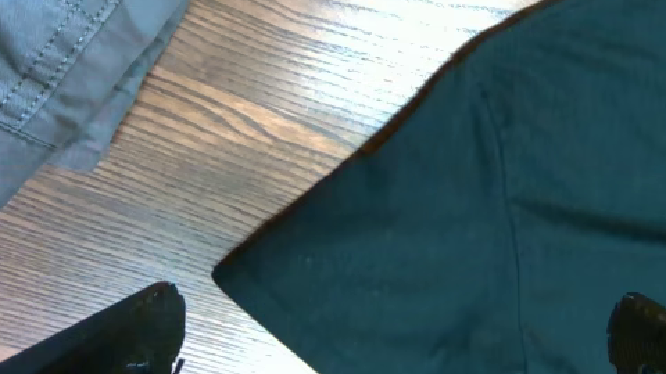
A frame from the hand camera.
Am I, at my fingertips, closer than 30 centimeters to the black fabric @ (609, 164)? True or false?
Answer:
true
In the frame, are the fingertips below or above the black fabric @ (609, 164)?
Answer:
below
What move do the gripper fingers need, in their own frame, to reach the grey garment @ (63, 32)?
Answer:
left: 11.9 centimeters, up: 4.0 centimeters and forward: 8.9 centimeters
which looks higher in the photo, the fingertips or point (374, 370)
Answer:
the fingertips
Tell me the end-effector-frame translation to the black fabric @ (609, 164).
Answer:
right: 13.5 centimeters, down: 6.3 centimeters and forward: 18.4 centimeters
